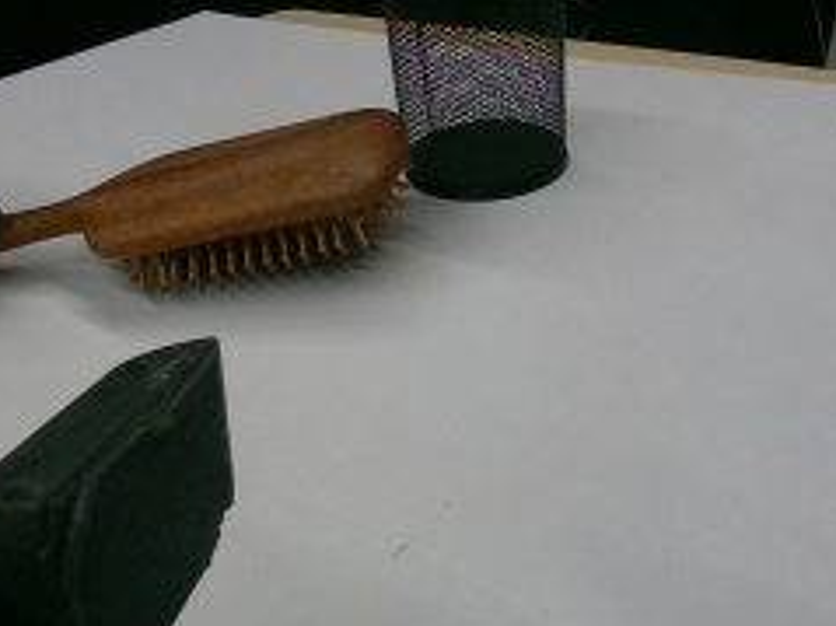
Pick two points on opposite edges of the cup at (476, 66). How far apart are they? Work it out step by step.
Physical span ≈ 7.6 cm
Edges: (393, 66), (564, 66)
Span in the image = 564 - 393 = 171 px
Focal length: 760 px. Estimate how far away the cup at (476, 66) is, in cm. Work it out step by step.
Distance = focal length × physical span / span in the image = 760 × 7.6 / 171 = 33.8 cm
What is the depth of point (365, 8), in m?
1.671
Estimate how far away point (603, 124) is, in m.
0.415
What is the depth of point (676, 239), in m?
0.313
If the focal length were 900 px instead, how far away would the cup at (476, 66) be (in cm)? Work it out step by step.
Distance = focal length × physical span / span in the image = 900 × 7.6 / 171 = 40.0 cm
